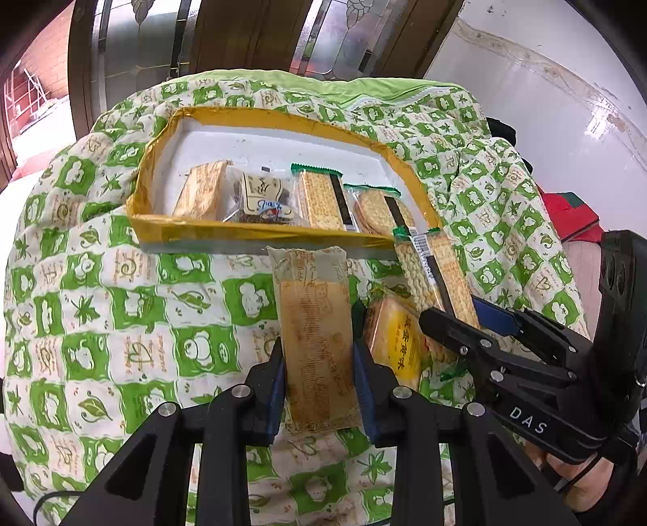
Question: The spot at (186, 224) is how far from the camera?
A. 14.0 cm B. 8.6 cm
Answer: A

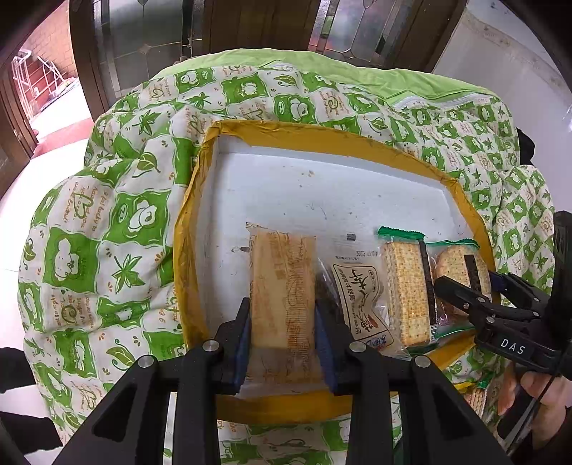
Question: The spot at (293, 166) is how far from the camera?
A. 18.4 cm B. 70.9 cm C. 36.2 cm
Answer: A

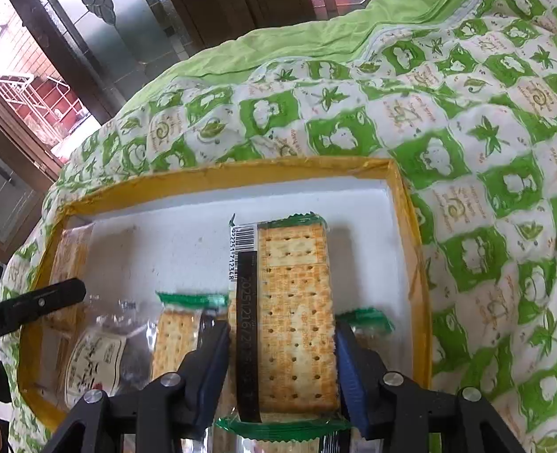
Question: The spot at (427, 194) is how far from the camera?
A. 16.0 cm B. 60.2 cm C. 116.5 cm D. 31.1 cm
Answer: A

